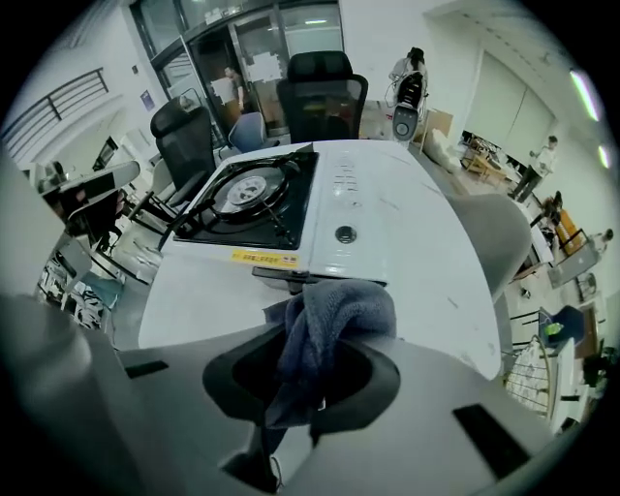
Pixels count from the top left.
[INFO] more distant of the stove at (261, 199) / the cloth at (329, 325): the stove
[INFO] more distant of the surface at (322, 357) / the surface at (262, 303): the surface at (262, 303)
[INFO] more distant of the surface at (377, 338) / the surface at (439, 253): the surface at (439, 253)
